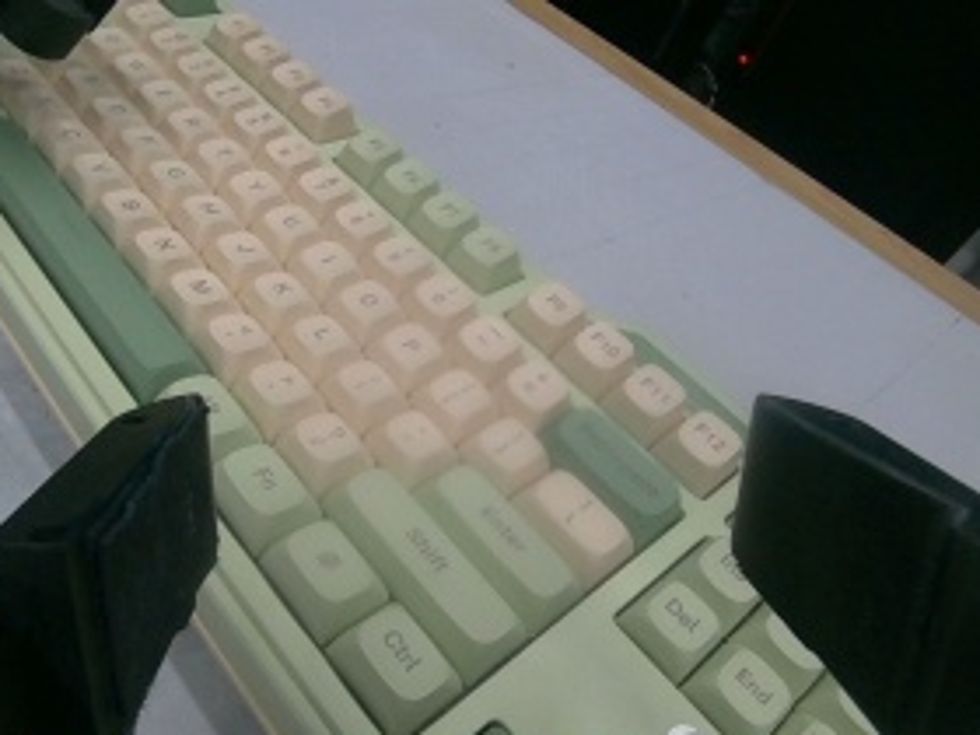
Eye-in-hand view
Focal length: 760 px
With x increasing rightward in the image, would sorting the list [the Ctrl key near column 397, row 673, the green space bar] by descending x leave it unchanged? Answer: Yes.
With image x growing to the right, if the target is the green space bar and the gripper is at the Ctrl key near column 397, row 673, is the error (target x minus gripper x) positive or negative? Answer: Negative.
